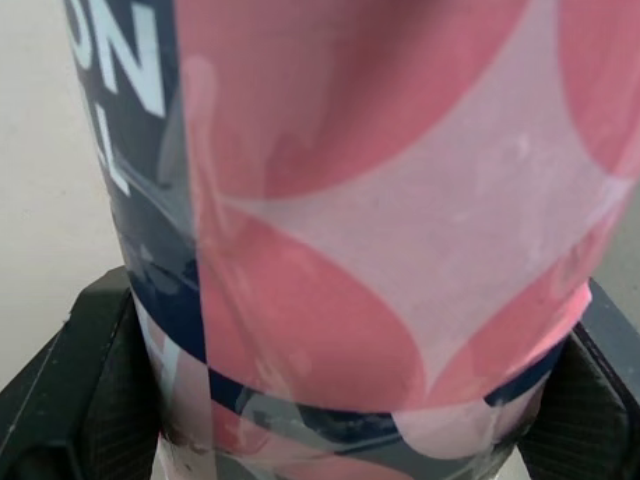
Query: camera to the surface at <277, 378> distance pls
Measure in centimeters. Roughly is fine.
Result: Approximately 6 centimeters.
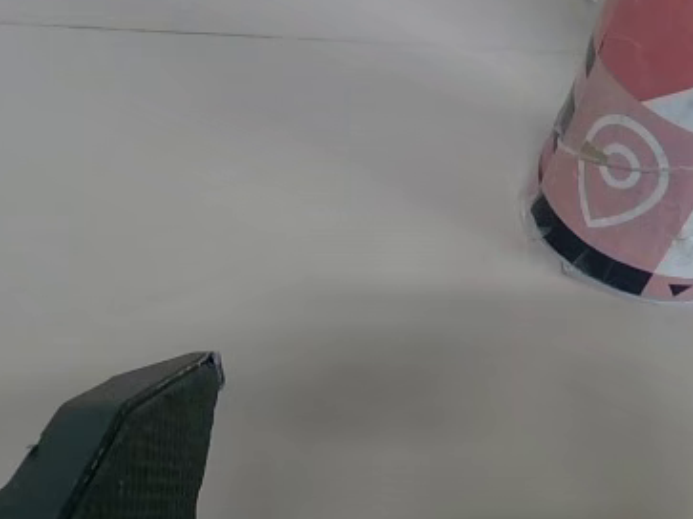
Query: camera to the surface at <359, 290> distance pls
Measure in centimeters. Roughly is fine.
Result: Approximately 17 centimeters.
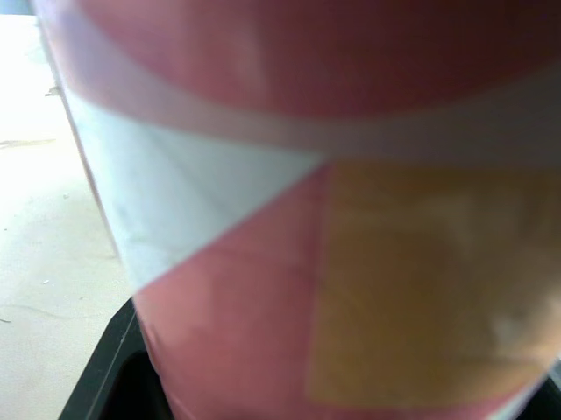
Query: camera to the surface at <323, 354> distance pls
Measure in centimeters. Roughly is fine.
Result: Approximately 8 centimeters.
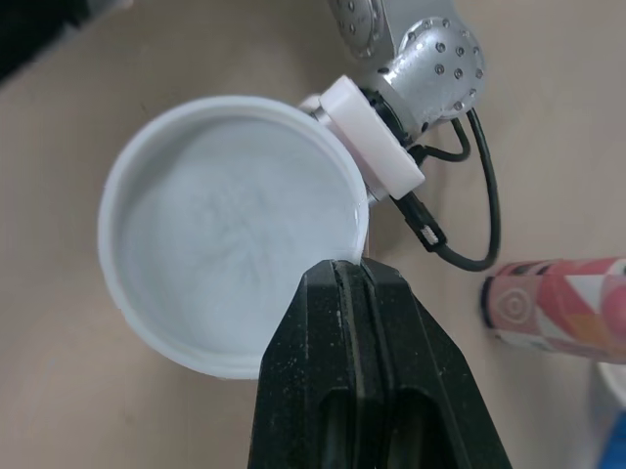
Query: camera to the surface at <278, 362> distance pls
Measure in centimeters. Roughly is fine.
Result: Approximately 6 centimeters.
